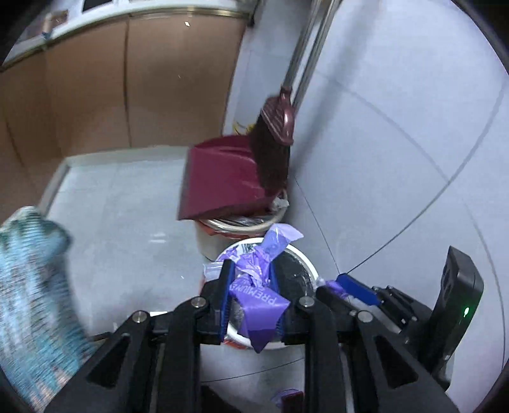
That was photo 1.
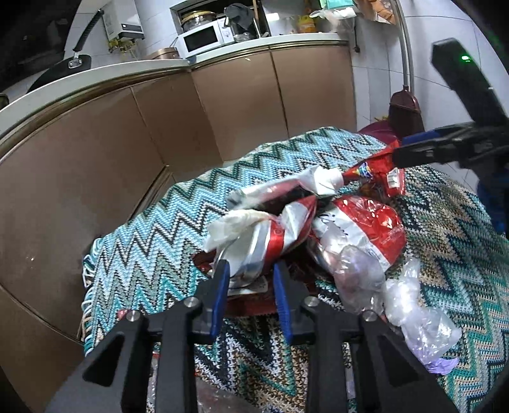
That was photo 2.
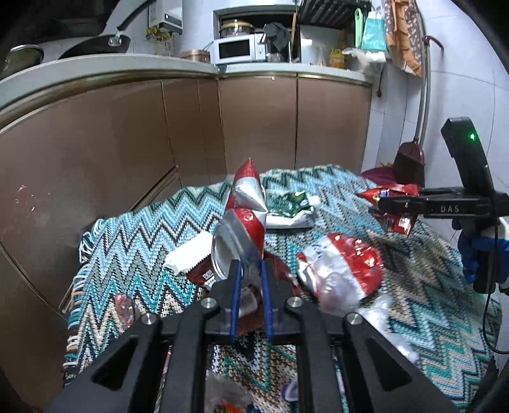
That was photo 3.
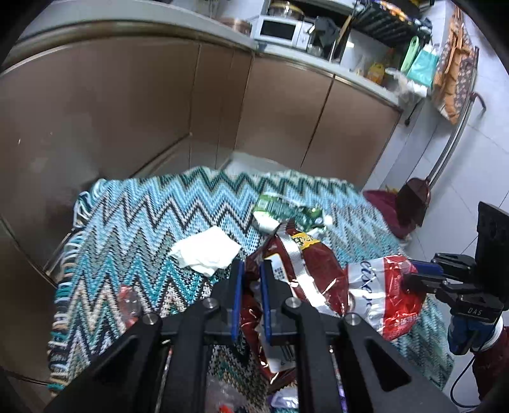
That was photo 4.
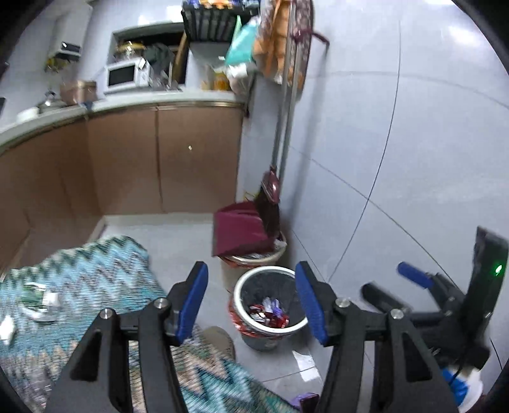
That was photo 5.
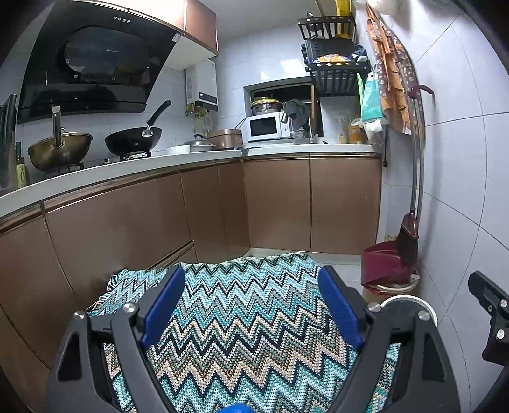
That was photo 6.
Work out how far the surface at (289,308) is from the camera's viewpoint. 0.358m
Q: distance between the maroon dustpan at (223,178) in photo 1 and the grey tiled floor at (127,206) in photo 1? 0.503m
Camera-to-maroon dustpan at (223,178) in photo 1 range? 0.489m
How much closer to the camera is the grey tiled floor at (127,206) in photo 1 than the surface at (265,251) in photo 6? 0.738m
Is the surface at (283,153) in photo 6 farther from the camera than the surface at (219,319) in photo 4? yep
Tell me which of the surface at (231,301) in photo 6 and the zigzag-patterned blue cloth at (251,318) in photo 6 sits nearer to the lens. the zigzag-patterned blue cloth at (251,318) in photo 6
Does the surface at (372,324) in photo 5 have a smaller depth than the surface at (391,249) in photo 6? yep
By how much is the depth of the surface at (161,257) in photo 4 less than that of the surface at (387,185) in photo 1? 0.049m
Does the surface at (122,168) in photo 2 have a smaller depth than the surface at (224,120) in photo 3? yep
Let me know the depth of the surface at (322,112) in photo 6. 1.460m
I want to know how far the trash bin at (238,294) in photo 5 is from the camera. 0.540m
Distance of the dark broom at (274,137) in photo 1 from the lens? 0.355m
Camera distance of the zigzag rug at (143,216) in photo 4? 0.255m
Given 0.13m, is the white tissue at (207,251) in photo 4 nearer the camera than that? nope
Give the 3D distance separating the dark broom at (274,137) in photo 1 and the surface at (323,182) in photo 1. 0.173m
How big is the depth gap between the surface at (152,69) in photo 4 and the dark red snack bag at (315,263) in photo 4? 0.150m
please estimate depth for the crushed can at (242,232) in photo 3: 0.126m
